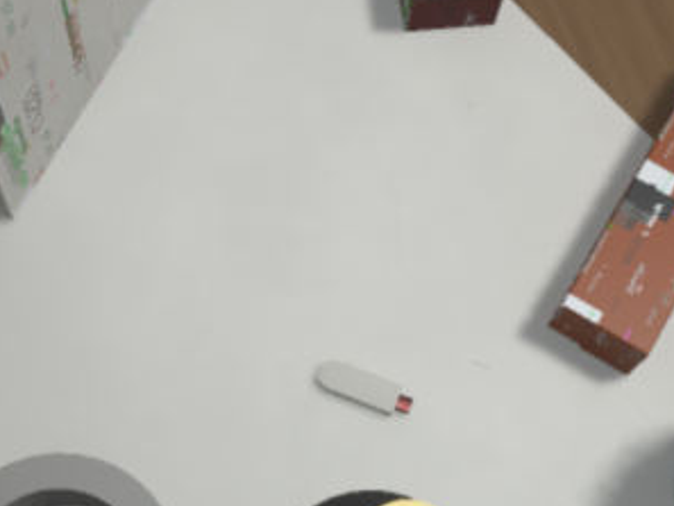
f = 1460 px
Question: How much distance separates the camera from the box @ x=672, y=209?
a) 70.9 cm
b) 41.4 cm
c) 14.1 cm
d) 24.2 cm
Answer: a

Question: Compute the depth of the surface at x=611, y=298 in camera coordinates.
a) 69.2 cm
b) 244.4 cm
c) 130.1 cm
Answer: a

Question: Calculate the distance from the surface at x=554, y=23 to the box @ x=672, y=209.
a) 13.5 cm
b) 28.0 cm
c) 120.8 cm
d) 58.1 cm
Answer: a

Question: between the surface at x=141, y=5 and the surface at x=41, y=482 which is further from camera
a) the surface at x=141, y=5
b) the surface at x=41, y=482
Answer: a

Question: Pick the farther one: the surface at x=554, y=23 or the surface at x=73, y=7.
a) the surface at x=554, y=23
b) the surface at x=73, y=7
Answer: a

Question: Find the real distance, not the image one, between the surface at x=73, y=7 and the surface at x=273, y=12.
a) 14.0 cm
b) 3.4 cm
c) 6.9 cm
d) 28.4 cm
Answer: a

